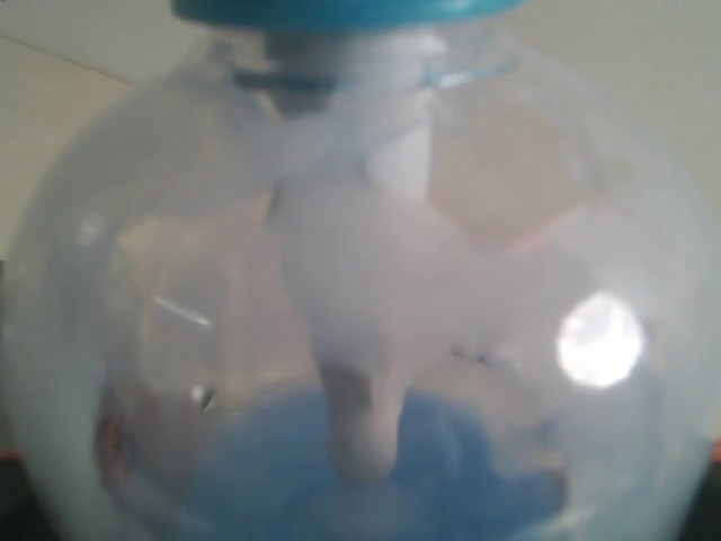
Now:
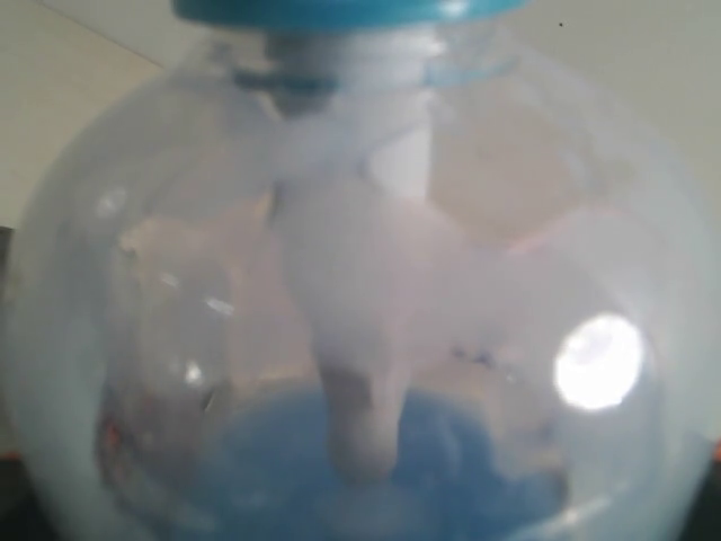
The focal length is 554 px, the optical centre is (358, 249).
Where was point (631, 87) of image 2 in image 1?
[564, 29]
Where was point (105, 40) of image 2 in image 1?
[34, 50]
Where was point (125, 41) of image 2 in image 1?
[55, 49]
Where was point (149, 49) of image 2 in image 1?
[80, 54]
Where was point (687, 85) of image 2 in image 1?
[618, 19]
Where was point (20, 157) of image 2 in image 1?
out of view
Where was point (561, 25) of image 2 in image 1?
out of view
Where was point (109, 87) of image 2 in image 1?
[45, 98]
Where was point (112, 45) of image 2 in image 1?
[42, 55]
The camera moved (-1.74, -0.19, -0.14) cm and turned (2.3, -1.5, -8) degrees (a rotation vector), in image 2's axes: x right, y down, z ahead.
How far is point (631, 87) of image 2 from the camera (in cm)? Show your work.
Match in image 1: (564, 29)
Lens distortion: small
Without the rotation = (564, 29) rotated by (-2.3, 1.5, 8) degrees = (605, 84)
Shift in x = 605 - 631 = -26 px
Pixels from centre = 605 - 358 = 247 px
Depth = (focal length * move right - pixels from centre * move ahead) / shift = (554 * (-1.74) - 247 * (-0.14)) / (-26) = (-963.96 - (-34.58)) / (-26) = -929.38 / (-26) = 35.7 cm
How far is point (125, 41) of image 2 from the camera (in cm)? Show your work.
Match in image 1: (55, 49)
Lens distortion: small
Without the rotation = (55, 49) rotated by (-2.3, 1.5, 8) degrees = (106, 38)
Shift in x = 106 - 125 = -19 px
Pixels from centre = 106 - 358 = -252 px
Depth = (focal length * move right - pixels from centre * move ahead) / shift = (554 * (-1.74) - (-252) * (-0.14)) / (-19) = (-963.96 - 35.28) / (-19) = -999.24 / (-19) = 52.6 cm
